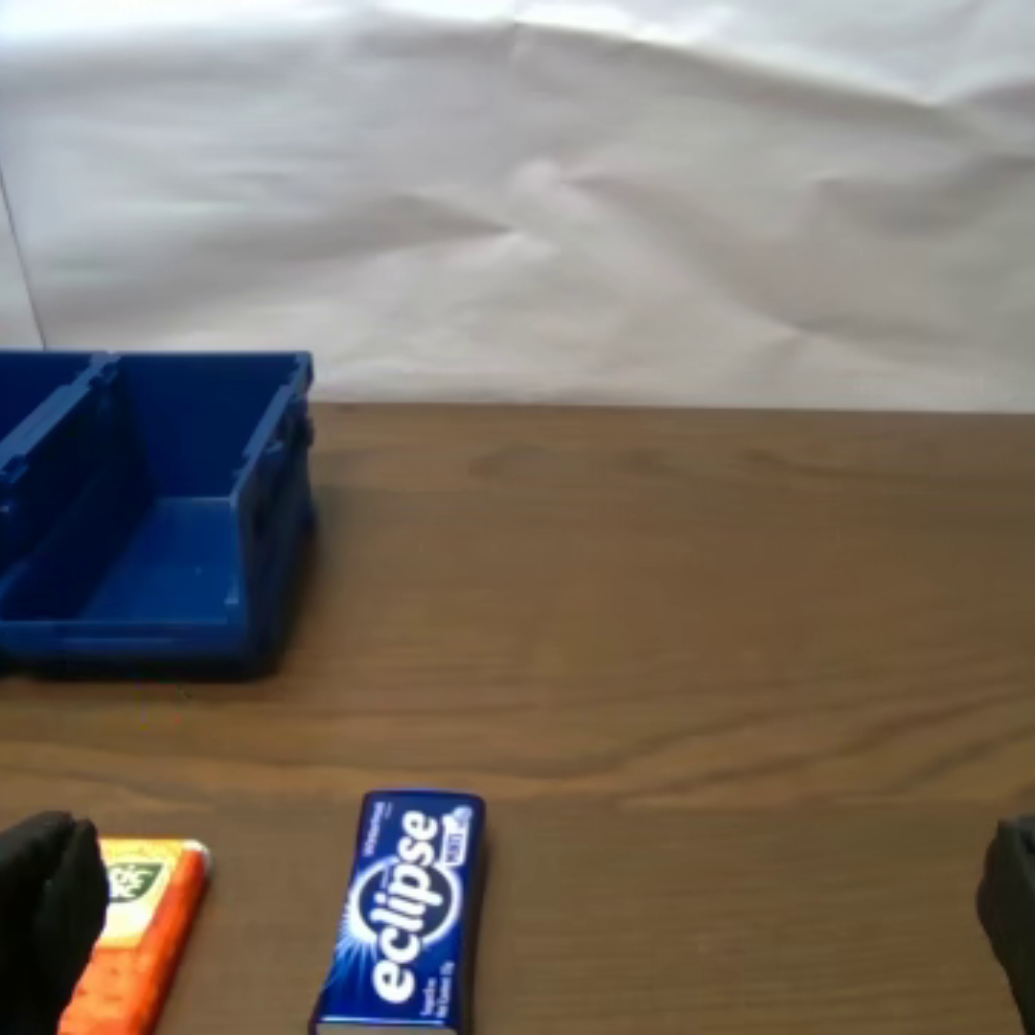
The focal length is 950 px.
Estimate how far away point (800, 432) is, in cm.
60.3
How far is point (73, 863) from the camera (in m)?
0.091
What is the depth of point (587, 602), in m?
0.432
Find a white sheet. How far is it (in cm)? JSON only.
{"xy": [786, 202], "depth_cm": 56.3}
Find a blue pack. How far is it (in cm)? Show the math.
Location: (398, 987)
Endpoints: (344, 909), (476, 921)
Size in the image = √((476 - 344)² + (921 - 909)²) = 133 px
Physical size ≈ 3.6 cm
Depth = focal length · physical size / size in the image = 950 · 3.6 / 133 = 25.7 cm
